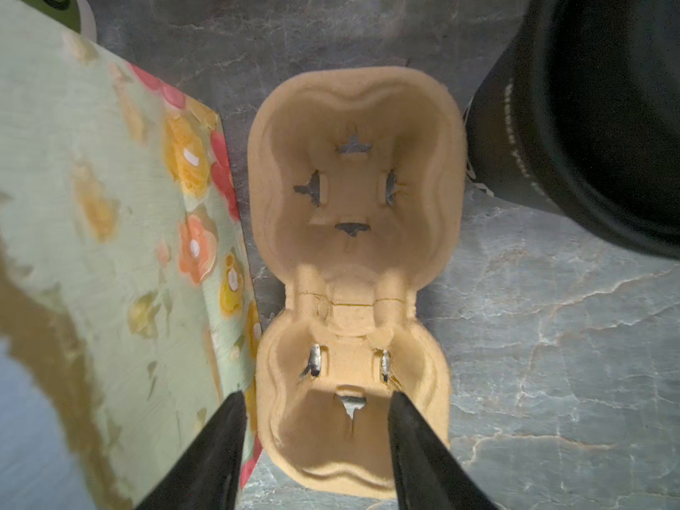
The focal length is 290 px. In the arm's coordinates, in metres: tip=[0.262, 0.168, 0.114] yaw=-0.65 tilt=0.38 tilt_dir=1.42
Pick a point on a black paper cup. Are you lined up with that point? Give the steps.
Black paper cup: pixel (610, 132)
Going straight down, the gripper lands at: (334, 327)
Gap right in the image ~ 0.066 m
Gap up in the image ~ 0.077 m
Image right, in the arm's axes = (cos(yaw), sin(yaw)) = (cos(-0.65), sin(-0.65)) = (0.796, -0.605)
Image up, in the arm's axes = (-sin(yaw), cos(yaw)) = (0.605, 0.796)
Move = gap right * image right + gap up * image up = 0.066 * (0.796, -0.605) + 0.077 * (0.605, 0.796) = (0.099, 0.021) m
Target = tip + move = (0.262, 0.168) + (0.099, 0.021) = (0.361, 0.189) m
Distance to move = sqrt(0.099**2 + 0.021**2) = 0.101 m
Lined up (within 0.02 m)? 0.101 >= 0.02, so no
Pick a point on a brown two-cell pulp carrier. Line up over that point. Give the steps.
Brown two-cell pulp carrier: pixel (352, 283)
Going straight down, the gripper lands at: (334, 327)
Gap right in the image ~ 0.010 m
Gap up in the image ~ 0.024 m
Image right, in the arm's axes = (cos(yaw), sin(yaw)) = (cos(-0.65), sin(-0.65)) = (0.796, -0.605)
Image up, in the arm's axes = (-sin(yaw), cos(yaw)) = (0.605, 0.796)
Move = gap right * image right + gap up * image up = 0.010 * (0.796, -0.605) + 0.024 * (0.605, 0.796) = (0.022, 0.013) m
Target = tip + move = (0.262, 0.168) + (0.022, 0.013) = (0.284, 0.181) m
Distance to move = sqrt(0.022**2 + 0.013**2) = 0.026 m
Already lined up (within 0.02 m)? 0.026 >= 0.02, so no
